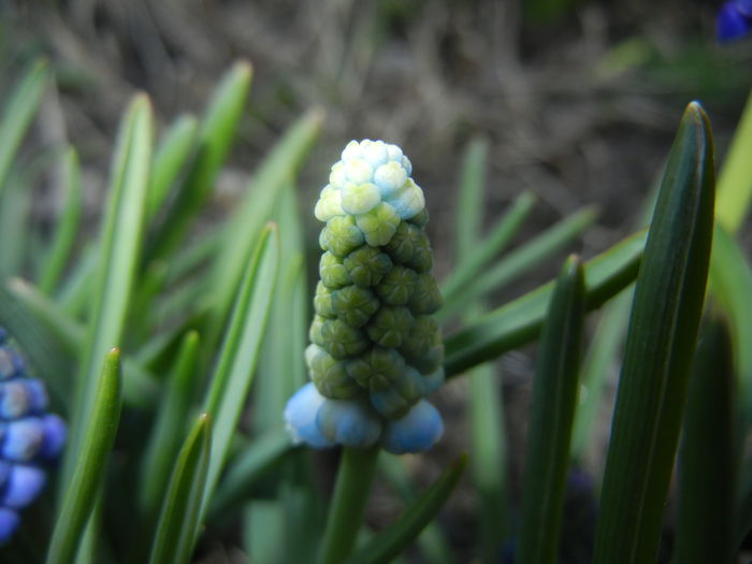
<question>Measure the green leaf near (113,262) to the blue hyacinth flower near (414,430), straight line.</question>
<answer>About 2.0 inches.</answer>
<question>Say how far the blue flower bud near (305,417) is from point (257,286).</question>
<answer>About 0.7 inches.</answer>
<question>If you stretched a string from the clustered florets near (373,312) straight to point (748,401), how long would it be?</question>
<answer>About 2.1 inches.</answer>
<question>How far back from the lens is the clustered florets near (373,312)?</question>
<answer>About 4.5 inches.</answer>
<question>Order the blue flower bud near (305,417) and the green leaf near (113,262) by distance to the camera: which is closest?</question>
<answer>The blue flower bud.</answer>
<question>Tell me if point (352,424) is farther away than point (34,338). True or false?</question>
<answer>False.</answer>
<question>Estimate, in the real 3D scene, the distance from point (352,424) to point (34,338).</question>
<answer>About 2.1 inches.</answer>
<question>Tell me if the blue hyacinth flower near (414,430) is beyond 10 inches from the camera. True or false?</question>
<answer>False.</answer>
